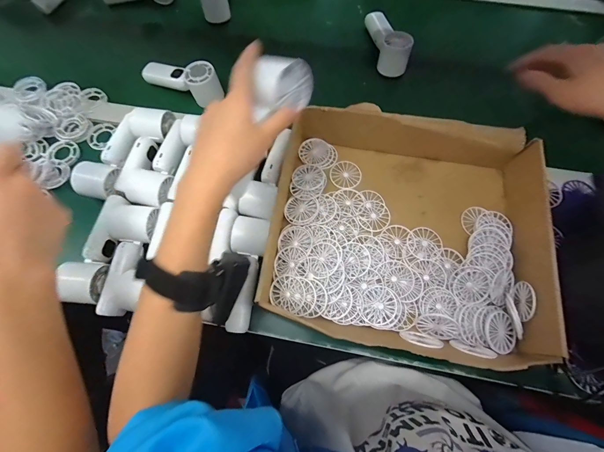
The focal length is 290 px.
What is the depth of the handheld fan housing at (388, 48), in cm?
54.7
